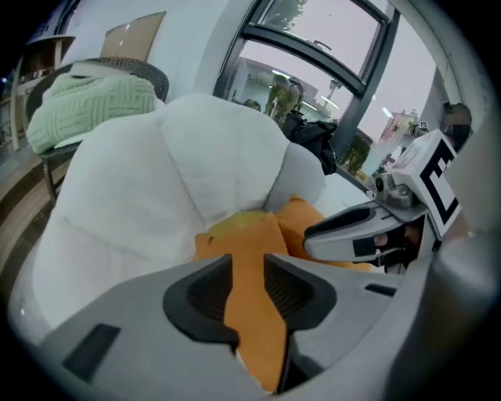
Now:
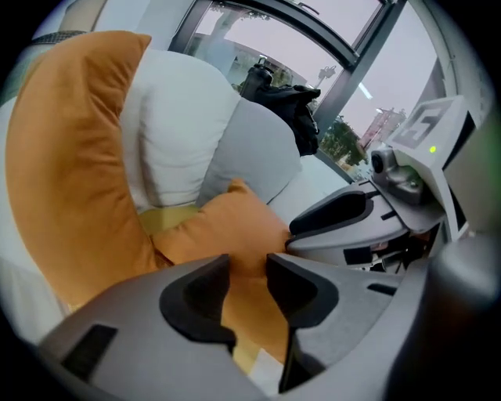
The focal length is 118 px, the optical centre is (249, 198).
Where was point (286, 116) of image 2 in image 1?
[316, 151]
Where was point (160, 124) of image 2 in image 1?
[250, 163]
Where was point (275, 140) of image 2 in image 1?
[310, 170]
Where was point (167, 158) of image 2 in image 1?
[253, 182]
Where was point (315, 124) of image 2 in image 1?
[334, 154]
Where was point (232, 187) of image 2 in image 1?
[293, 198]
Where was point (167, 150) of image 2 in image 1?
[253, 178]
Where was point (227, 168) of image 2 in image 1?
[284, 188]
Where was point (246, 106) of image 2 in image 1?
[292, 148]
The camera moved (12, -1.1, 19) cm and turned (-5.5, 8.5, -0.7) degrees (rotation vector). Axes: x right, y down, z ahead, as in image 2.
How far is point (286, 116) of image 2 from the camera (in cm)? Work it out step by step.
Same point in image 1: (316, 151)
Lens distortion: too large to triangulate
Depth ≈ 29.8 cm
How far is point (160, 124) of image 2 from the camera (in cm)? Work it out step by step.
Same point in image 1: (250, 163)
Lens distortion: too large to triangulate
Depth ≈ 17.3 cm
